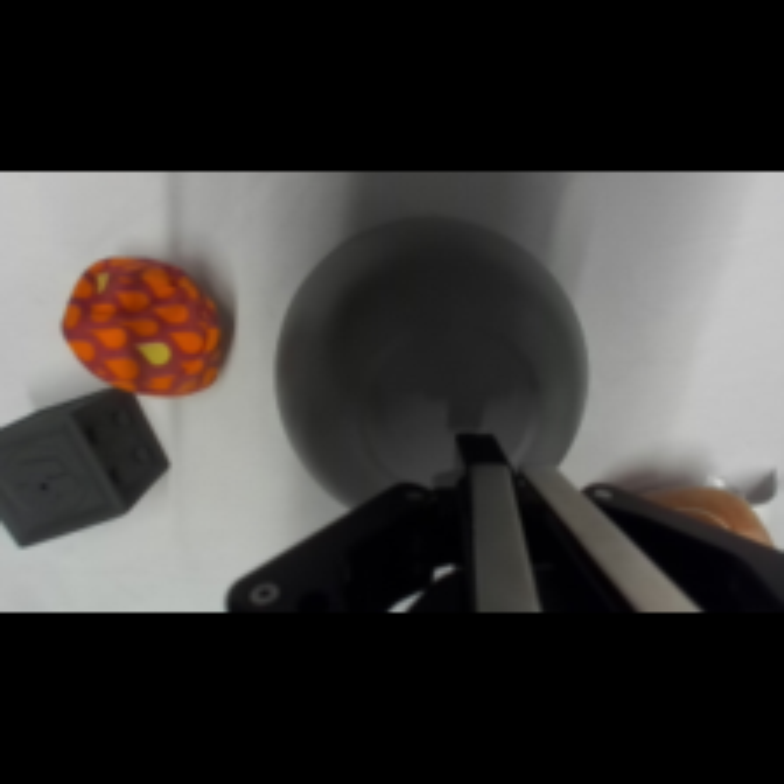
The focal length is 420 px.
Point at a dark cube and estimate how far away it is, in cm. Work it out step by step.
Position in the image: (75, 463)
Edges: (56, 408), (95, 524)
Size in pixels = √((95 − 56)² + (524 − 408)²) = 122 px
Actual size ≈ 5.8 cm
Depth = focal length × actual size ÷ size in pixels = 420 × 5.8 ÷ 122 = 20.0 cm
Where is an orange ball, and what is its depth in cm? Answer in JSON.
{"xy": [145, 327], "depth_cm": 18.6}
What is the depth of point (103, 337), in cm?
18.4
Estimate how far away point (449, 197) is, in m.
0.222
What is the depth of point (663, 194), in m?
0.230
